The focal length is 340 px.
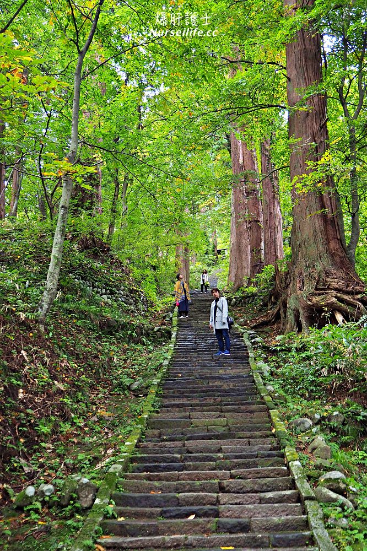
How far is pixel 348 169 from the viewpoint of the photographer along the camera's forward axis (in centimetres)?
702

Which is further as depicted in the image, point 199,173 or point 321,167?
point 199,173

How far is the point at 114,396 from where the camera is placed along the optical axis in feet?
24.6

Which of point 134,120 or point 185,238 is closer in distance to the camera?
point 134,120

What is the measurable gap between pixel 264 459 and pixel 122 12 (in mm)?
10810

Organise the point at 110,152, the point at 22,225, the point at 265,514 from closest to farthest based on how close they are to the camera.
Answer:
the point at 265,514 < the point at 110,152 < the point at 22,225

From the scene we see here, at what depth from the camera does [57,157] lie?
242 inches

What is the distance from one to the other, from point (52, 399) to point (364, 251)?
38.1ft

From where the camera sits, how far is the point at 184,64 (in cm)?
807

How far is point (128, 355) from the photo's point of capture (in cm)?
964

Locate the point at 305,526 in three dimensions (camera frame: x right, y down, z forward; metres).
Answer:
(1.32, 2.71, 3.69)

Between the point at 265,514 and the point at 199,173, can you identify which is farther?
the point at 199,173

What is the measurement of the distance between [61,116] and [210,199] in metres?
6.87

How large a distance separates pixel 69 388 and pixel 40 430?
1322mm

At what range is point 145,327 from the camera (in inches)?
481

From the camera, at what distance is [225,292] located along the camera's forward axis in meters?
18.5

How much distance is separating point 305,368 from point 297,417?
1401mm

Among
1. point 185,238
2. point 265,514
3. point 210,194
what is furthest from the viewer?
point 185,238

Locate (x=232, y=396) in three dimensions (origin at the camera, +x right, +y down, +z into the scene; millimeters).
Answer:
(1035, 2549, 7176)

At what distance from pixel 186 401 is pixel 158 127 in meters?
12.7

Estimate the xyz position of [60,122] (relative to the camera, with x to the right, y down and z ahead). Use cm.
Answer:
(-335, -417, 934)

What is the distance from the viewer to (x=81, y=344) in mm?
8125

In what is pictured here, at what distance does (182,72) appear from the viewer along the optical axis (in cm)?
812
